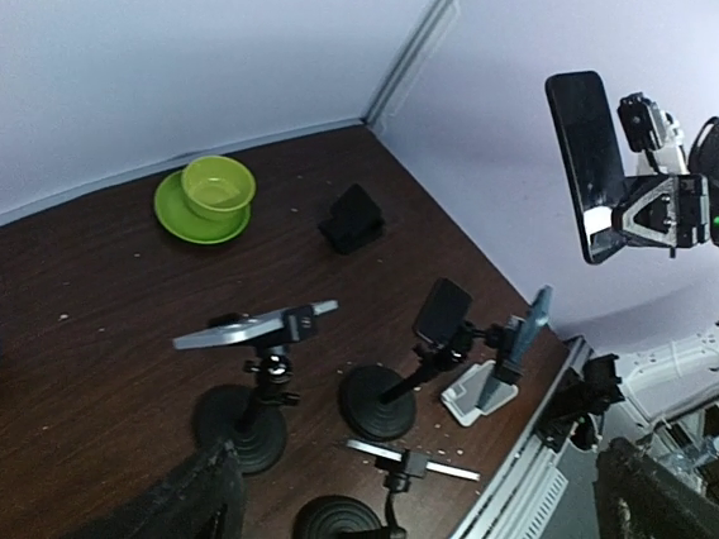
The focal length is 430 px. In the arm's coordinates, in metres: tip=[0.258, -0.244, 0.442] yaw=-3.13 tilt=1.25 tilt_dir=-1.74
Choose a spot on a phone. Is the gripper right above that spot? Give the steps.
Phone: pixel (577, 99)
Going straight down, the gripper lands at: (230, 537)
Gap right in the image: about 0.114 m
Gap up in the image: about 0.253 m
Image right, in the arm's axes = (cos(yaw), sin(yaw)) = (cos(-3.13), sin(-3.13)) = (-1.000, -0.012)
Image up, in the arm's axes = (-sin(yaw), cos(yaw)) = (0.012, -1.000)
Move = gap right * image right + gap up * image up = 0.114 * (-1.000, -0.012) + 0.253 * (0.012, -1.000) = (-0.111, -0.254) m
New position = tip + move = (0.258, -0.244) + (-0.111, -0.254) = (0.147, -0.498) m
Distance to move = sqrt((-0.111)^2 + (-0.254)^2) = 0.277 m
Lined up (within 0.02 m)? 0.277 >= 0.02, so no
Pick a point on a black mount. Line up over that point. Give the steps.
Black mount: pixel (232, 411)
Going straight down, the gripper lands at: (230, 537)
Gap right in the image: about -0.026 m
Gap up in the image: about 0.145 m
Image right, in the arm's axes = (cos(yaw), sin(yaw)) = (cos(-3.13), sin(-3.13)) = (-1.000, -0.012)
Image up, in the arm's axes = (-sin(yaw), cos(yaw)) = (0.012, -1.000)
Move = gap right * image right + gap up * image up = -0.026 * (-1.000, -0.012) + 0.145 * (0.012, -1.000) = (0.028, -0.145) m
New position = tip + move = (0.258, -0.244) + (0.028, -0.145) = (0.286, -0.389) m
Distance to move = sqrt(0.028^2 + (-0.145)^2) = 0.148 m
Lined up already (within 0.02 m)? 0.148 >= 0.02, so no
